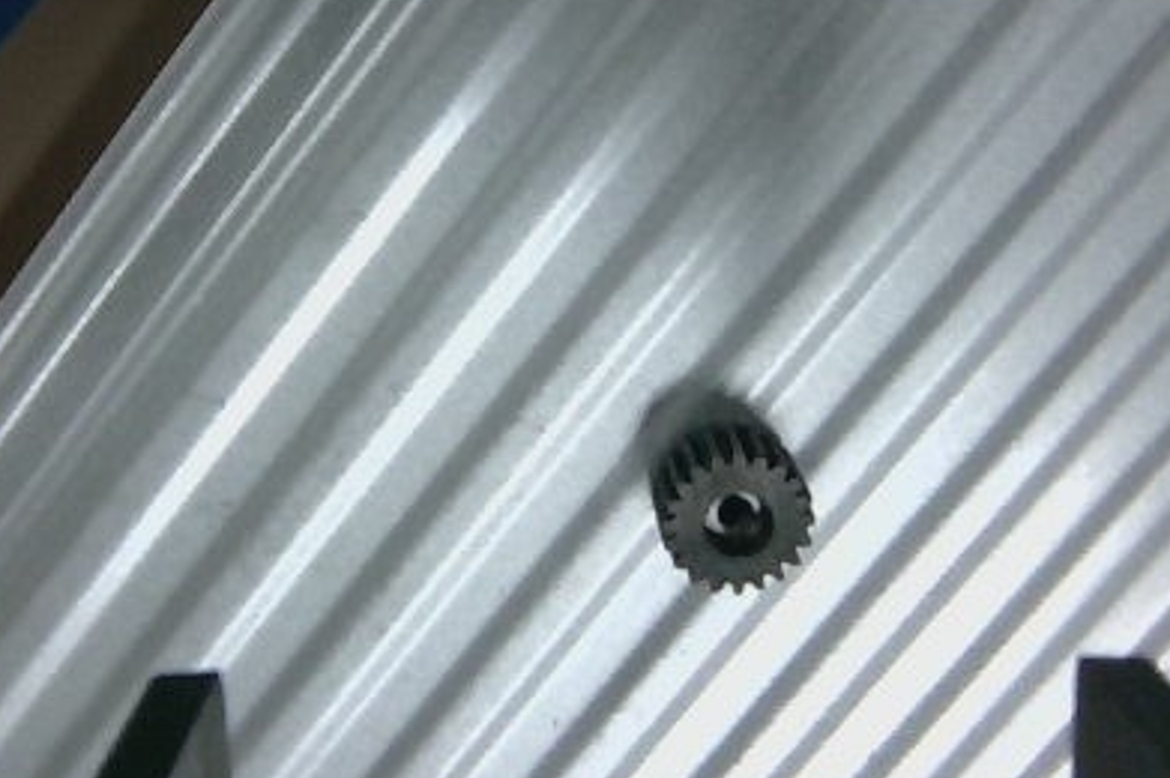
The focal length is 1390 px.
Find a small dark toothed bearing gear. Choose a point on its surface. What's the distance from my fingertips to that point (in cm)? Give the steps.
Where the fingertips would meet: pixel (641, 695), depth ≈ 16.0 cm
Small dark toothed bearing gear: pixel (728, 486), depth ≈ 19.0 cm
Ahead = object depth - fingertip depth = 19.0 - 16.0 = 3.0 cm
Right of the fingertips ≈ 1.4 cm
Down from the fingertips ≈ -1.8 cm
Distance = √(ahead² + right² + down²) = √(3.0² + 1.4² + (-1.8)²) = 3.8 cm
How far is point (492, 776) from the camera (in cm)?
21.0
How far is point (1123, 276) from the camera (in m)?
0.198
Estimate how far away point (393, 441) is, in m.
0.200
